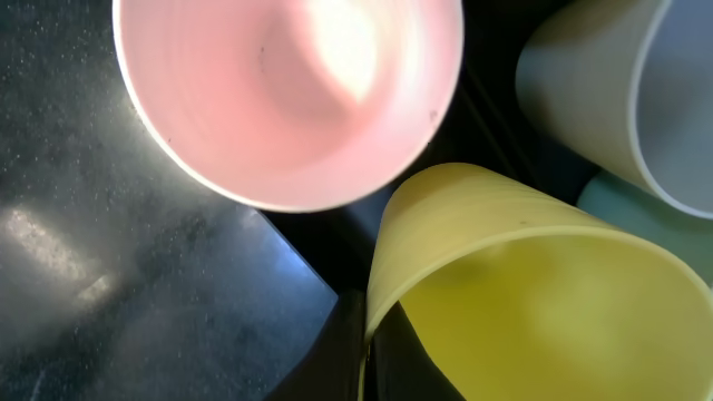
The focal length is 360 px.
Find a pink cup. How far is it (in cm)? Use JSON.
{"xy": [291, 90], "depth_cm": 15.3}
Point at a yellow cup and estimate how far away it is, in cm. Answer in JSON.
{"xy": [560, 312], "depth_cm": 12.6}
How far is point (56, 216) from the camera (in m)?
0.171
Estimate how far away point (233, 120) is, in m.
0.110
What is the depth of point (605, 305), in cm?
11.1
